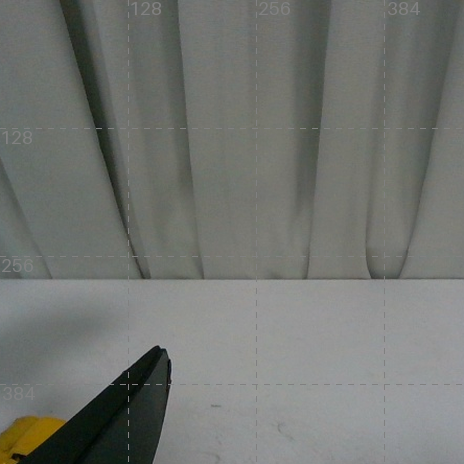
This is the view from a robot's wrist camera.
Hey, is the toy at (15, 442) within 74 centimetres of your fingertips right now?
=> Yes
